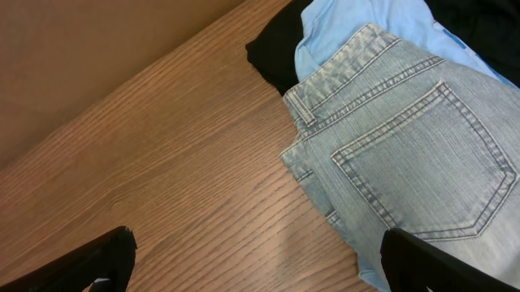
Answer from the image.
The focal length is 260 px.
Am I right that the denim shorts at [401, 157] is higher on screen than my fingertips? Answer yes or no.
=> Yes
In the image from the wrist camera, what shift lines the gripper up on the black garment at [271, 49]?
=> 0.016 metres to the right and 0.043 metres up
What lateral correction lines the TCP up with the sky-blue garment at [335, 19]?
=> 0.091 metres to the right
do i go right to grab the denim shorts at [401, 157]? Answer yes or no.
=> Yes
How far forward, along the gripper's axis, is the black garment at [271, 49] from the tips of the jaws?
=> Approx. 0.291 metres
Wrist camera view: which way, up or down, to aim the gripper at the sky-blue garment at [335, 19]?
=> Up
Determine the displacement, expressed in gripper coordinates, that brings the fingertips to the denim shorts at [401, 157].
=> 0.139 metres to the right, 0.046 metres down and 0.156 metres forward
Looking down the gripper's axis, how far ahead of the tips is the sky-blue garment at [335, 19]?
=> Approx. 0.278 metres
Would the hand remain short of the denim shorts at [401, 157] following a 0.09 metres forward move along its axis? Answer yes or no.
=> Yes
